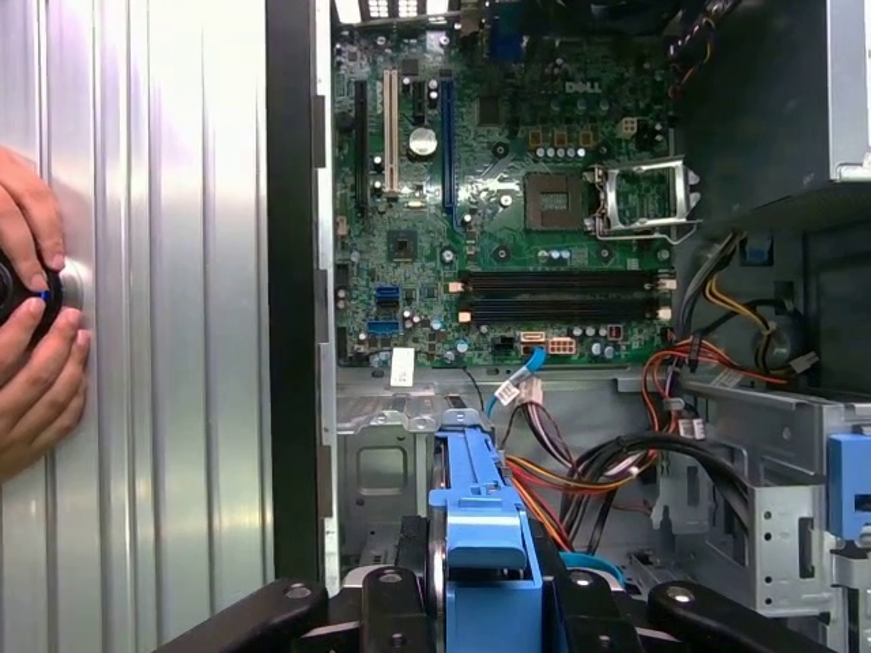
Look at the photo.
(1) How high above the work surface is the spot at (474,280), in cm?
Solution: around 1.9 centimetres
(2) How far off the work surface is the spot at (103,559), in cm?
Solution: around 0.0 centimetres
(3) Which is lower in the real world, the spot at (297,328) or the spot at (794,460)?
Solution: the spot at (794,460)
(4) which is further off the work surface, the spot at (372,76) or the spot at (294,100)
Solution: the spot at (294,100)
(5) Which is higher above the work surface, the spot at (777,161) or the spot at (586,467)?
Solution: the spot at (777,161)
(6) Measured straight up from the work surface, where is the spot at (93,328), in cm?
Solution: around 0.0 centimetres
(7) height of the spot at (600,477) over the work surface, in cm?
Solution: around 5.4 centimetres
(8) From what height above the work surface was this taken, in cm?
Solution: around 40.0 centimetres
